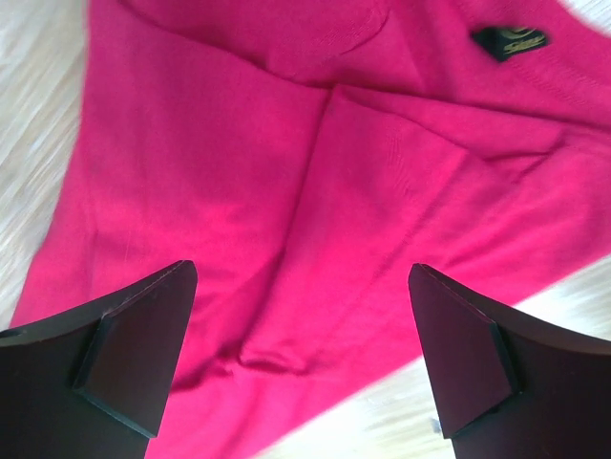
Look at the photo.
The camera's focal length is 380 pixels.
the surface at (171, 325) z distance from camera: 13 centimeters.
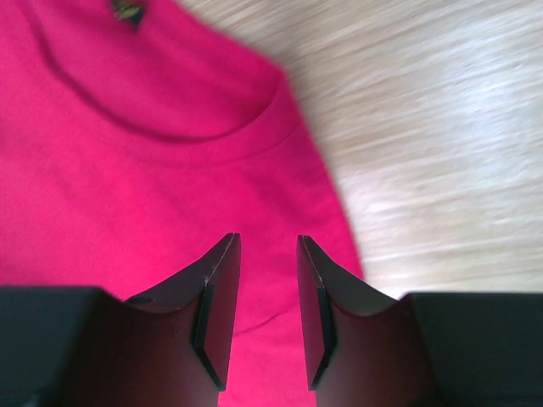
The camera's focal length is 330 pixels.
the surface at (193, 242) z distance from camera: 23 centimeters.
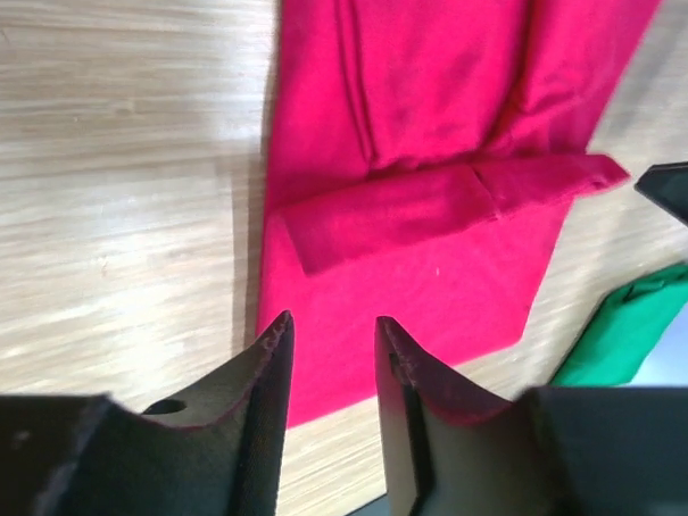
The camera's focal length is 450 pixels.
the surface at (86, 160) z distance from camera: 14 centimeters.
